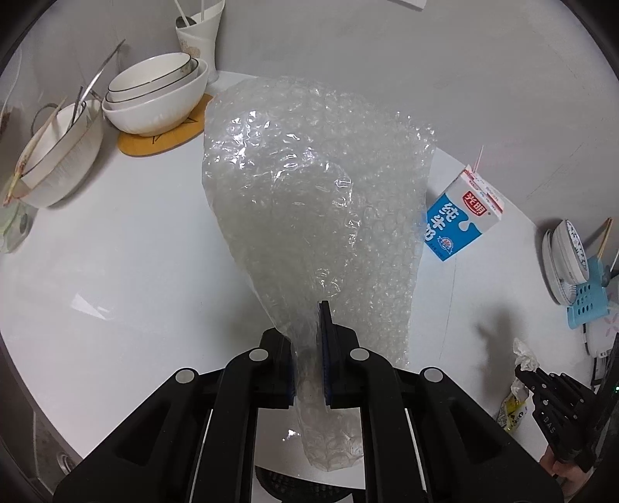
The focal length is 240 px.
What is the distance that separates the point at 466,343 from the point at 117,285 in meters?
0.42

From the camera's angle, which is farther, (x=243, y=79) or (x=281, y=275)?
(x=243, y=79)

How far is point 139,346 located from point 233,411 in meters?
0.20

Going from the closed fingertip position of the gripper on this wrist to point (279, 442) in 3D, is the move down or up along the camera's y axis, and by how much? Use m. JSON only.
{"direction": "down", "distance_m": 0.139}

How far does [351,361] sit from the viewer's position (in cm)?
7.1

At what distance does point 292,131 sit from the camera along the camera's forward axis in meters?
0.14

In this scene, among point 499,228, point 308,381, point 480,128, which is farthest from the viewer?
point 499,228

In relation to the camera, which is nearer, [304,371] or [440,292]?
[304,371]

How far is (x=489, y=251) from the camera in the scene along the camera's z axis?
0.30 metres

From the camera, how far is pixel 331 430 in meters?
0.11

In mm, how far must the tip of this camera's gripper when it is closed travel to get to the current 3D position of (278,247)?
42

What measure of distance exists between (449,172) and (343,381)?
427 mm

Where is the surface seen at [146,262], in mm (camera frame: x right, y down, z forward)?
(-175, 8, 217)

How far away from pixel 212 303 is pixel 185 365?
68mm

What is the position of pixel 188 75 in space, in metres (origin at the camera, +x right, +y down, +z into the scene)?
(-0.161, -0.245, 0.227)

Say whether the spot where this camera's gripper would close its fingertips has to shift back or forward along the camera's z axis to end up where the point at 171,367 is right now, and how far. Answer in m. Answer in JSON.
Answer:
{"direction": "forward", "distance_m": 0.051}

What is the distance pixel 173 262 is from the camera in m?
0.22

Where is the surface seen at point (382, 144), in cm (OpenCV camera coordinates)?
(5.0, -7.3, 14.0)

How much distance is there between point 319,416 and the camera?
4.34 inches

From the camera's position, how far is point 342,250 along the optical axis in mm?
130

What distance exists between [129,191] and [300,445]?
360 millimetres

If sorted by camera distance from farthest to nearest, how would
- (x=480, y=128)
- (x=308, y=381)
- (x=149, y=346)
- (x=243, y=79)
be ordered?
(x=243, y=79) > (x=480, y=128) > (x=149, y=346) > (x=308, y=381)

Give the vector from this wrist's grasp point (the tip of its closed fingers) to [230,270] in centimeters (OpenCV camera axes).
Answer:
(-7.6, -1.9, 10.0)

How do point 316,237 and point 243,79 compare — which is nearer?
point 316,237

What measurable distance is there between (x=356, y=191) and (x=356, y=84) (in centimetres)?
34.8

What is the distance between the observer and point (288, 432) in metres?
0.18

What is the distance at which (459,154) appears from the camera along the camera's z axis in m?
0.37
